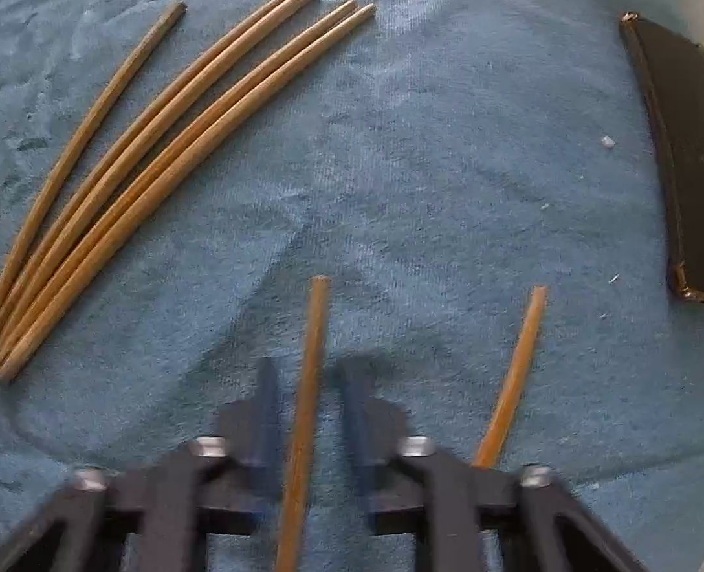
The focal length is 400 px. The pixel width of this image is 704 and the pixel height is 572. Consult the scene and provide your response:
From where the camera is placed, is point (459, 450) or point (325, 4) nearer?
point (459, 450)

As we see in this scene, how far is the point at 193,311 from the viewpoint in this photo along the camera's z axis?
13.3 cm

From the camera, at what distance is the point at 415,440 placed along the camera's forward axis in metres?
0.083

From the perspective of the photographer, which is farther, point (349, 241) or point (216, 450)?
point (349, 241)

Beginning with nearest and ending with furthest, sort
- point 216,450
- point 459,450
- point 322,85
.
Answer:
point 216,450, point 459,450, point 322,85

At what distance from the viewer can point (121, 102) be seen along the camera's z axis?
14.7cm

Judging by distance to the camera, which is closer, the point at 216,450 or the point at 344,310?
the point at 216,450

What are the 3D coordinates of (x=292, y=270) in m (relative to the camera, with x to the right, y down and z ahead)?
(-0.020, -0.005, 0.135)

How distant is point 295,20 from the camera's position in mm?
152

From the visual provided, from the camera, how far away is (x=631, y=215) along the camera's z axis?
139 mm

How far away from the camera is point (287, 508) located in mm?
123

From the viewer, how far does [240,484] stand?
7.0 centimetres

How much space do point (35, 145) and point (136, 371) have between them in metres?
0.132

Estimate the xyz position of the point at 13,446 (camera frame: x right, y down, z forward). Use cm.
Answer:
(-15.2, 7.8, 12.3)

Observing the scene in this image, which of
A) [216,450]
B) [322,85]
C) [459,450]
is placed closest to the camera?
[216,450]

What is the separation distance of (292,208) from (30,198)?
131mm

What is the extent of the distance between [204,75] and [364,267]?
4.12 inches

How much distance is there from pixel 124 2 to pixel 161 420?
22.4 centimetres

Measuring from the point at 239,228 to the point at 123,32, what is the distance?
139 millimetres

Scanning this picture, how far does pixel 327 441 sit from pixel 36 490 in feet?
0.455

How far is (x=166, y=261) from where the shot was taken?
0.136m

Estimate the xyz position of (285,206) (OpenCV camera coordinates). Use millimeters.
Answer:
(-24, -29, 139)

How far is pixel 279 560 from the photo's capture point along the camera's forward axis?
119 mm
